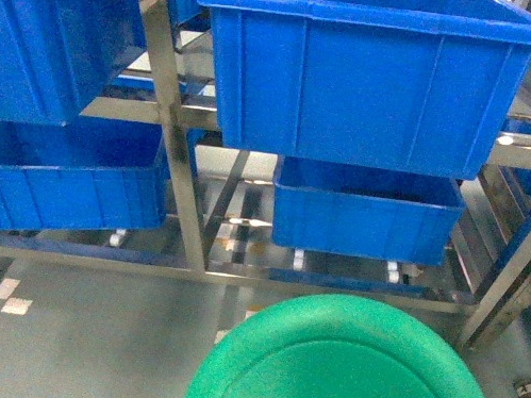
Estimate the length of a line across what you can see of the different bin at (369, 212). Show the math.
Physical size ≈ 40.7 cm
Endpoints: (275, 200), (454, 223)
Size in pixels = √((454 - 275)² + (223 - 200)²) = 180 px
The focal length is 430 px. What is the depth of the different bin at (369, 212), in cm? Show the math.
Depth = focal length × physical size / size in pixels = 430 × 40.7 / 180 = 97.2 cm
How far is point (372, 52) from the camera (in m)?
0.436
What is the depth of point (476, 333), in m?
1.133
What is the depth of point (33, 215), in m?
0.972
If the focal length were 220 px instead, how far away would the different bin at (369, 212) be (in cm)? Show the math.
Depth = focal length × physical size / size in pixels = 220 × 40.7 / 180 = 49.7 cm
